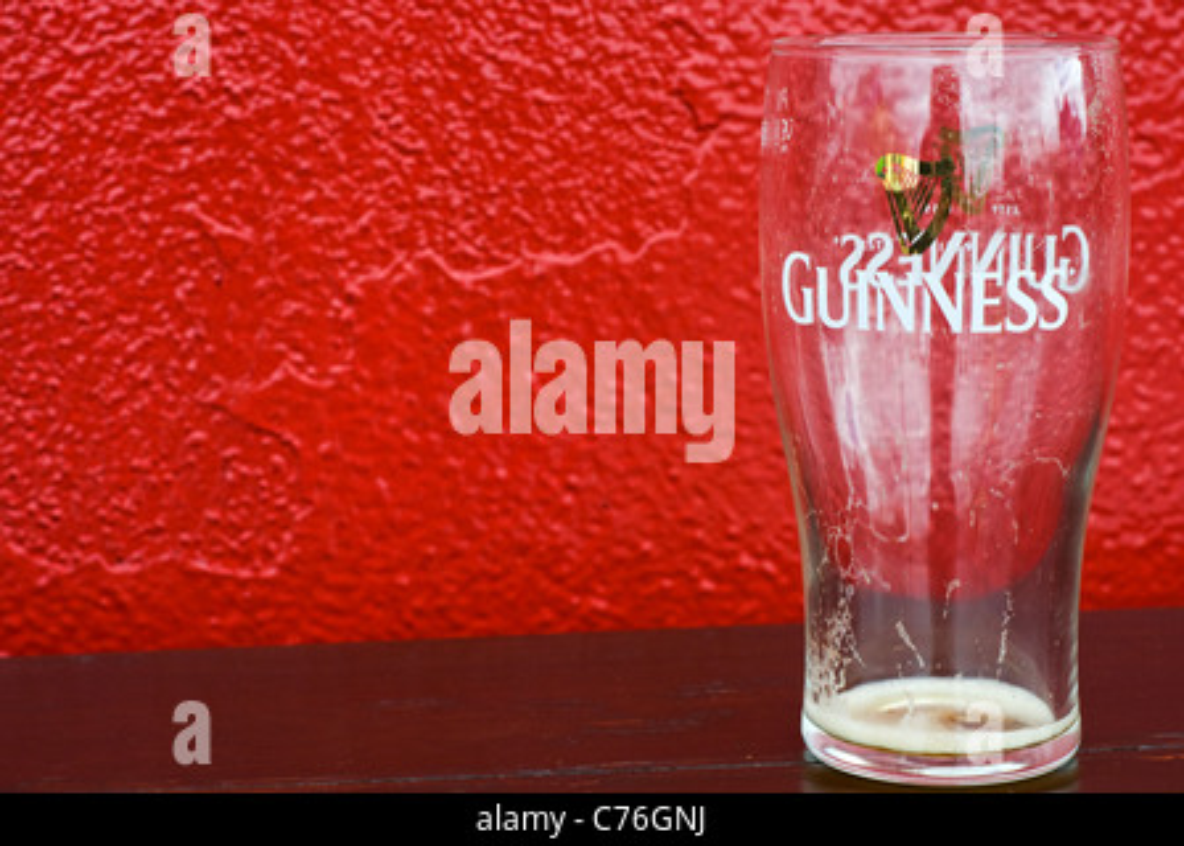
the pint glass camera depth (centimeters): 53.0
width across the pint glass (centimeters): 7.3
the glass rim depth value (centimeters): 53.3
the glass base located at x=939, y=733 ↔ the pint glass located at x=942, y=379 distance (centimeters): 8.0
the glass rim vs the pint glass (larger): pint glass
